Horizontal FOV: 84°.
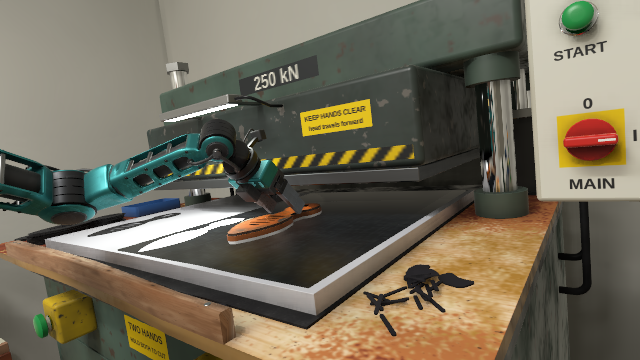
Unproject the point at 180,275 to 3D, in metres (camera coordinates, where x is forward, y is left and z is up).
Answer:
(0.549, 0.216, -0.148)

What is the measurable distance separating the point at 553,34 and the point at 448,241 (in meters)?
0.342

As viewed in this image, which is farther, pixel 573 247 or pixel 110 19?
pixel 110 19

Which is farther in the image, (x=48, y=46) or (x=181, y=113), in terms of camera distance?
(x=48, y=46)

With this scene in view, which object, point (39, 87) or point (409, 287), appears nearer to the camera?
point (409, 287)

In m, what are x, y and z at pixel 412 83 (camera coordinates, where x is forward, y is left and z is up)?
(0.602, -0.157, 0.163)

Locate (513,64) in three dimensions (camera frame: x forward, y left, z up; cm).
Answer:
(66.2, -36.1, 21.5)

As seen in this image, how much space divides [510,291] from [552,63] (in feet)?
0.812

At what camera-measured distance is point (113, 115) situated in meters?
2.109

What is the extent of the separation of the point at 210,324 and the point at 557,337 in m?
0.870

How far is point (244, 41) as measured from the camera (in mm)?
1928

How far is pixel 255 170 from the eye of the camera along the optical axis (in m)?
0.664

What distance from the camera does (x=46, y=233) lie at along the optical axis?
1.008m

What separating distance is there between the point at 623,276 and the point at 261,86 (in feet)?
4.063

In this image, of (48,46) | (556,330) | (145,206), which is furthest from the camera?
(48,46)

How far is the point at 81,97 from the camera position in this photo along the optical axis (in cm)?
198.1

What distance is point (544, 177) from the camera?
0.389 meters

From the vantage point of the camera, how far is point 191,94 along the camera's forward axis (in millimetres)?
1223

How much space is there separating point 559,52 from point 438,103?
0.316m

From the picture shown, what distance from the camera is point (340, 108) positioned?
694 mm

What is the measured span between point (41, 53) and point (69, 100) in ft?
0.835

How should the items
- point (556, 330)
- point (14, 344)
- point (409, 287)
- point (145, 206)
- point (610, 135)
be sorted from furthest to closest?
point (14, 344)
point (145, 206)
point (556, 330)
point (409, 287)
point (610, 135)

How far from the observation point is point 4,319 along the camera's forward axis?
1.693m
